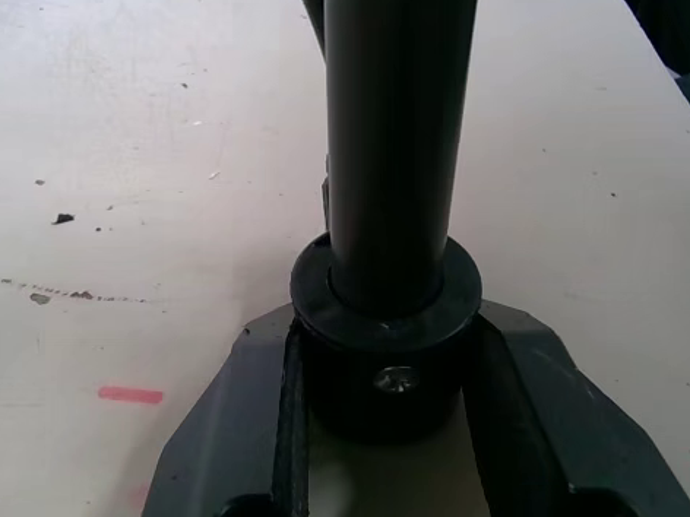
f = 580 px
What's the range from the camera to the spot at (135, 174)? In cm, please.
approximately 14.4 centimeters

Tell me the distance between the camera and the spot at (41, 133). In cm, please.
approximately 15.7 centimeters

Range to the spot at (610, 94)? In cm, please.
approximately 18.4 centimeters

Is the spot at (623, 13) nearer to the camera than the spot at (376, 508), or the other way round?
the spot at (376, 508)

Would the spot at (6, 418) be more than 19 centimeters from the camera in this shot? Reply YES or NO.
NO

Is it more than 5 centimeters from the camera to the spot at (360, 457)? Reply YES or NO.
YES

